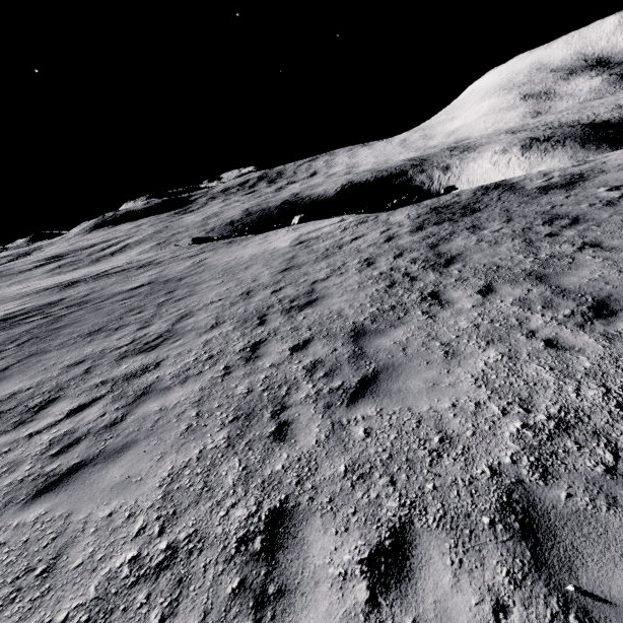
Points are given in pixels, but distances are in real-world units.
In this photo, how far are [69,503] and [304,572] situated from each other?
9.89 ft

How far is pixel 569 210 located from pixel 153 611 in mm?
13665

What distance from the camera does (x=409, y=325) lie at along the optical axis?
20.9ft

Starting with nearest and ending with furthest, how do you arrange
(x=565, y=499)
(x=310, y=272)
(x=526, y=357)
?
(x=565, y=499) → (x=526, y=357) → (x=310, y=272)

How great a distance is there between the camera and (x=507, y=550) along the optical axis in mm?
2490

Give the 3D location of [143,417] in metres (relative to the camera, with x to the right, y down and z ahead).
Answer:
(-2.68, 1.68, 5.19)

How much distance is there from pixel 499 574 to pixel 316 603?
1347 mm

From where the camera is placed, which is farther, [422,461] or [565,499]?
[422,461]

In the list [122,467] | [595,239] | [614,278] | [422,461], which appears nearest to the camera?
[422,461]

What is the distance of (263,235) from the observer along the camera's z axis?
879 inches

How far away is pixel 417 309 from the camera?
6.90 m

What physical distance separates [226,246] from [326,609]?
2149 cm

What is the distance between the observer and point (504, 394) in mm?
4082

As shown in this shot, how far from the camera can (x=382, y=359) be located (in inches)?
214

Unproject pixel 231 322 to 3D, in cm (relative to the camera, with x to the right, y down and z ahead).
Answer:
(-211, 27, 857)

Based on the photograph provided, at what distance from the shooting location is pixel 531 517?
8.77 ft

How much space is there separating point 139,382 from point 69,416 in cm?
119

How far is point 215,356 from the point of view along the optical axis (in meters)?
6.77

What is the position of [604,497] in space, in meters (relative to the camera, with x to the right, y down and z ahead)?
(2.41, 1.53, 2.70)

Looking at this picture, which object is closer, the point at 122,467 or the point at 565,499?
the point at 565,499

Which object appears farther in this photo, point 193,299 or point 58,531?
point 193,299

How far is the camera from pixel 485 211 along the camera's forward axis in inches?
514

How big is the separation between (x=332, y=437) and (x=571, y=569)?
2.31 metres
